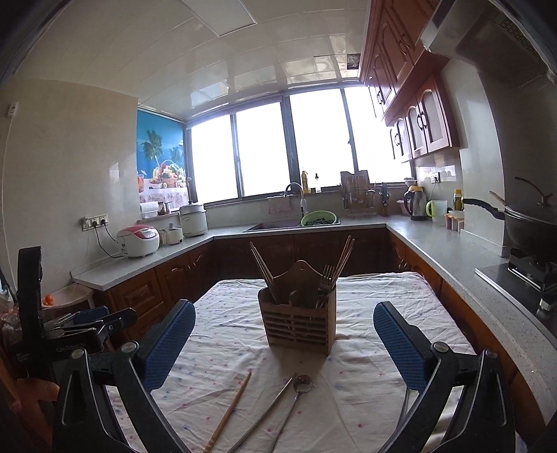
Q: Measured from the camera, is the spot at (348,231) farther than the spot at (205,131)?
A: No.
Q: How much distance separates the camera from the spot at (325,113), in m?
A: 2.06 m.
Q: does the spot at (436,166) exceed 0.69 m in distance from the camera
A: Yes.
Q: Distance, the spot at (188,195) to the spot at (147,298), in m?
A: They're about 1.76 m apart.
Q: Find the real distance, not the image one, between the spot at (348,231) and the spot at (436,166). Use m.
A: Around 1.00 m.
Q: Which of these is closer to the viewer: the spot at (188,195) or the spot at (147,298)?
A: The spot at (147,298).
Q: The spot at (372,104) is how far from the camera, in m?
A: It's about 1.73 m away.
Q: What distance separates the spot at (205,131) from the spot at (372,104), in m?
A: approx 2.03 m
